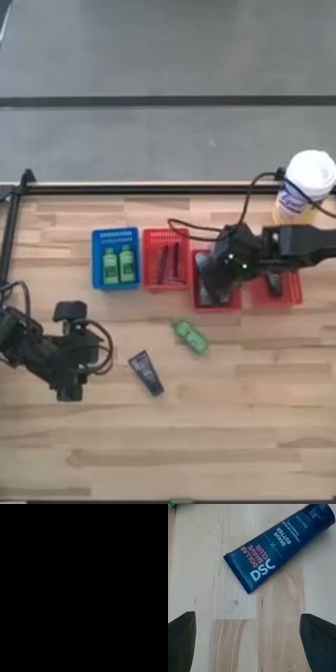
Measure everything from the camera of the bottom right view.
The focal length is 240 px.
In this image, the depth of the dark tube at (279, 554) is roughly 9 inches.
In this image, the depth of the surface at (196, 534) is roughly 10 inches.
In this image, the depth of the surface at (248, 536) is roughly 9 inches.
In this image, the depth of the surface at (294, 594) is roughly 9 inches.
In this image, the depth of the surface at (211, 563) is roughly 9 inches.
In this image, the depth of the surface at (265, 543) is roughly 9 inches.
